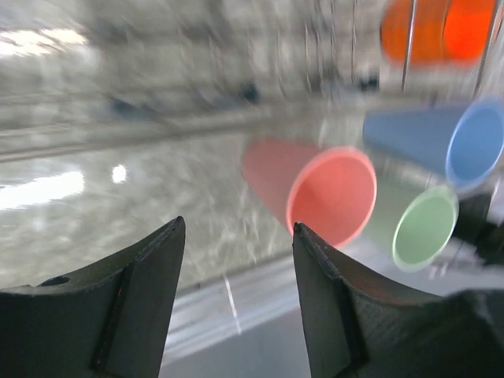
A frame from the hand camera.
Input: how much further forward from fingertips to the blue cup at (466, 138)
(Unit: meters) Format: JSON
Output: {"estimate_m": 0.184}
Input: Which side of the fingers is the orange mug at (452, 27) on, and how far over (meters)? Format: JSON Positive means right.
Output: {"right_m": 0.200}
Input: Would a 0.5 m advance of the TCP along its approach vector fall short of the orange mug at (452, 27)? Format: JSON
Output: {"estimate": false}
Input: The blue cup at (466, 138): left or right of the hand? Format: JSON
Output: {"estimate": "right"}
